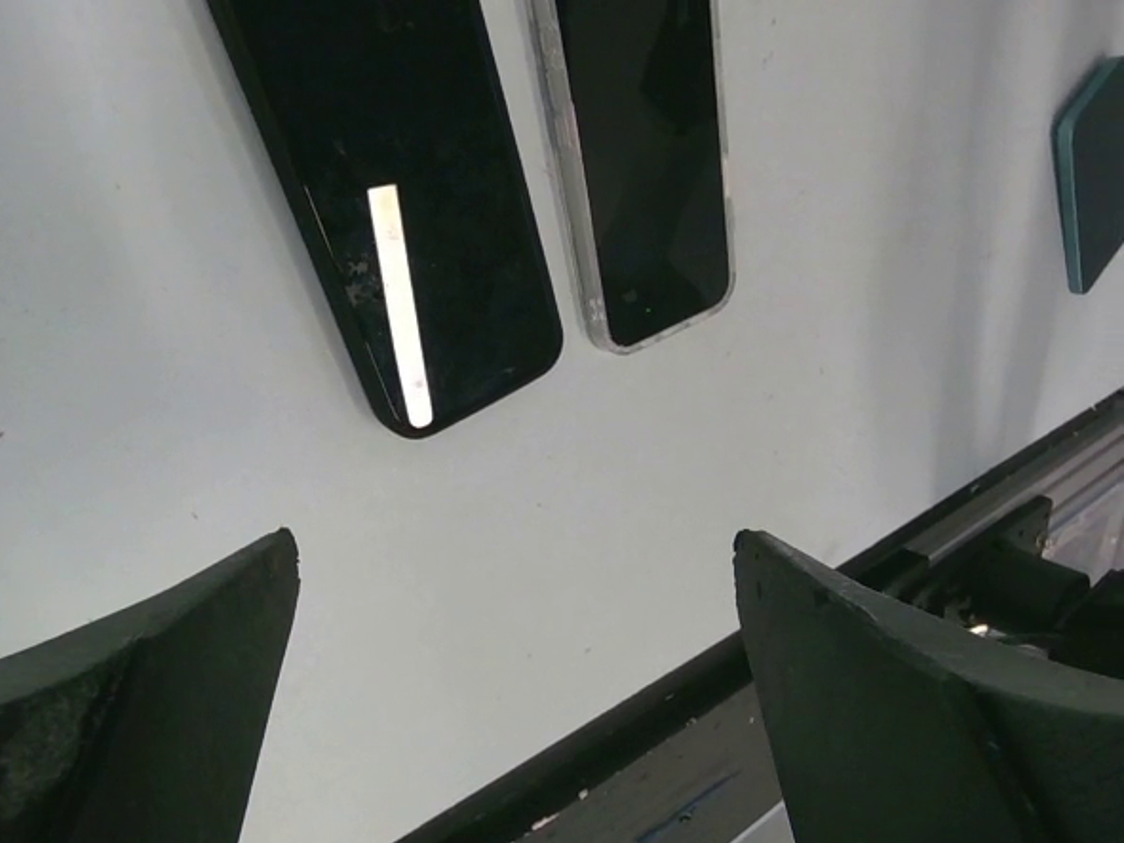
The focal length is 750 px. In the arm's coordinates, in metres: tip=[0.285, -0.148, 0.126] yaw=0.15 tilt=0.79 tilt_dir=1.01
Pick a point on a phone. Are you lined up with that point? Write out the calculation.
Phone: pixel (373, 96)
Where the gripper would land if lowered straight down: (321, 425)
Gap right in the picture: about 0.020 m
Gap up in the picture: about 0.098 m
Picture right, in the arm's axes = (cos(yaw), sin(yaw)) = (cos(0.15), sin(0.15)) = (0.989, 0.149)
Picture up, in the arm's axes = (-sin(yaw), cos(yaw)) = (-0.149, 0.989)
Move = gap right * picture right + gap up * picture up = 0.020 * (0.989, 0.149) + 0.098 * (-0.149, 0.989) = (0.005, 0.100) m
New position = tip + move = (0.285, -0.148) + (0.005, 0.100) = (0.290, -0.048) m
Distance to move = sqrt(0.005^2 + 0.100^2) = 0.100 m
Lined up (within 0.02 m)? 0.100 >= 0.02, so no
